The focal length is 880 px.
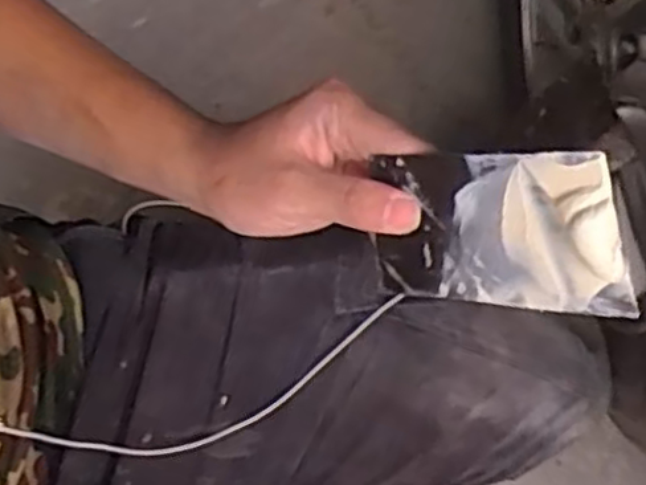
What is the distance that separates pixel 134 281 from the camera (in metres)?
0.546

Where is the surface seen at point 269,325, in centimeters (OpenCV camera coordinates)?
(-3.4, 5.2, 55.3)

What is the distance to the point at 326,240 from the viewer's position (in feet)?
1.887

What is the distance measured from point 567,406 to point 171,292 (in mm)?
295

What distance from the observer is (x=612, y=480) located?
0.810 metres

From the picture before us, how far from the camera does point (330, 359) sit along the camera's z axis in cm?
55.5

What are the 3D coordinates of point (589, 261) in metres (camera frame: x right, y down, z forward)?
(0.101, 0.007, 0.332)

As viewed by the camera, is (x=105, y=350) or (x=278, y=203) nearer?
(x=278, y=203)

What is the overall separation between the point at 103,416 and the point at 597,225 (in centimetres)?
32.7

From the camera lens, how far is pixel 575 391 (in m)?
0.628

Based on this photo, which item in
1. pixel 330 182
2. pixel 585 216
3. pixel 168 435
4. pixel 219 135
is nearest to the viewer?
pixel 585 216

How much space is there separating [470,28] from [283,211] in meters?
0.681

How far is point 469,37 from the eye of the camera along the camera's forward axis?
1004mm

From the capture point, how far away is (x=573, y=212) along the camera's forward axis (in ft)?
1.079

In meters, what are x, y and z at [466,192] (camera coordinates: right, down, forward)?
(0.060, -0.021, 0.363)

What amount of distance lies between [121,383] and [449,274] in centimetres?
23.7

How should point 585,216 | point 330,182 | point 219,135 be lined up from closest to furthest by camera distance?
point 585,216 → point 330,182 → point 219,135

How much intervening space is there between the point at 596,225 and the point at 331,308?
0.850 ft

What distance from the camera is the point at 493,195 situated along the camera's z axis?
357 millimetres

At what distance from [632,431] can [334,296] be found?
25.6cm

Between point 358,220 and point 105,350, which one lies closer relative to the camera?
point 358,220

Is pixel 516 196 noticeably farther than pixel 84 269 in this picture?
No

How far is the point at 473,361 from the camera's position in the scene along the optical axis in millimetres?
589
